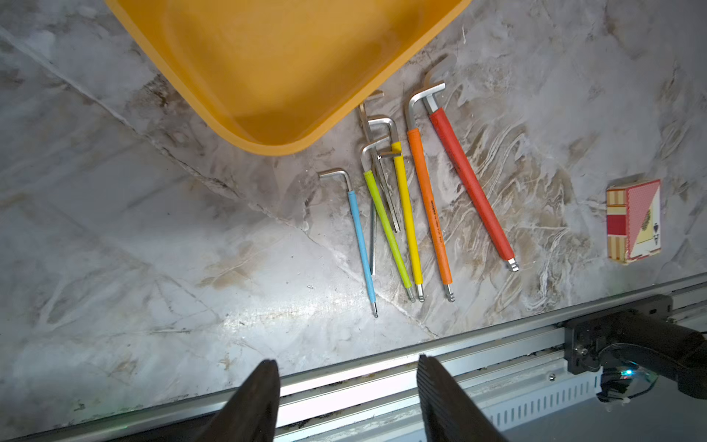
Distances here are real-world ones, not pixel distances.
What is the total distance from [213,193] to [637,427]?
0.679 m

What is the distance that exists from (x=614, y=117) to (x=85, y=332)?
0.613m

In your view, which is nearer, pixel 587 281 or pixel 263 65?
pixel 263 65

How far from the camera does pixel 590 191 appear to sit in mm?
324

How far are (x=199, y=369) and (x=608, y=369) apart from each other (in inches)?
21.03

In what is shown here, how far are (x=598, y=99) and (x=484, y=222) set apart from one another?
8.67 inches

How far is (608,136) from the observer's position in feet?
1.057

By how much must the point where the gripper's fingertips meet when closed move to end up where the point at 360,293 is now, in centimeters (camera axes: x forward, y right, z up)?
(16.4, 1.1, -1.2)

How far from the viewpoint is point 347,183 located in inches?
9.53

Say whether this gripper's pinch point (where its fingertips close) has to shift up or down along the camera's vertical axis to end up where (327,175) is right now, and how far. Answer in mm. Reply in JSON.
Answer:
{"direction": "up", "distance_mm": 98}

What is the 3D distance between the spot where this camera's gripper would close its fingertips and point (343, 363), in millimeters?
190

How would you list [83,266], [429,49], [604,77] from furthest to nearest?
1. [604,77]
2. [429,49]
3. [83,266]

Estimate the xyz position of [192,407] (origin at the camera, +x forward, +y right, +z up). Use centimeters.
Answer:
(22.7, -14.4, -15.3)

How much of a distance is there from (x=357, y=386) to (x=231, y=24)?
339 millimetres

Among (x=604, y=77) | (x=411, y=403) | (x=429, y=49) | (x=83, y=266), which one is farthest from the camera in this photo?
(x=604, y=77)

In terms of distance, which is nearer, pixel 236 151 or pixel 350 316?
pixel 236 151

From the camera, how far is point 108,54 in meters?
0.190

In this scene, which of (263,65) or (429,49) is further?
(429,49)

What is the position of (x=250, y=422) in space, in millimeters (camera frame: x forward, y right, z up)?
(69, -28, -50)

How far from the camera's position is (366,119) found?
238mm

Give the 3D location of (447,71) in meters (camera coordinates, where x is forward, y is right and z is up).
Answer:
(0.255, 0.101, 0.152)

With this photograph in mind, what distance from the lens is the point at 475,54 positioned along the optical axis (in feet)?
0.870

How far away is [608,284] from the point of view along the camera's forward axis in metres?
0.347

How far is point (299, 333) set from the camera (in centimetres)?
24.7

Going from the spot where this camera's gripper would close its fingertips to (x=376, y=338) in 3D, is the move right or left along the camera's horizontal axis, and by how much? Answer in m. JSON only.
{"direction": "right", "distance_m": 0.029}

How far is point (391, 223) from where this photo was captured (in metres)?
0.259

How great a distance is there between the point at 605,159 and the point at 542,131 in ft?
0.366
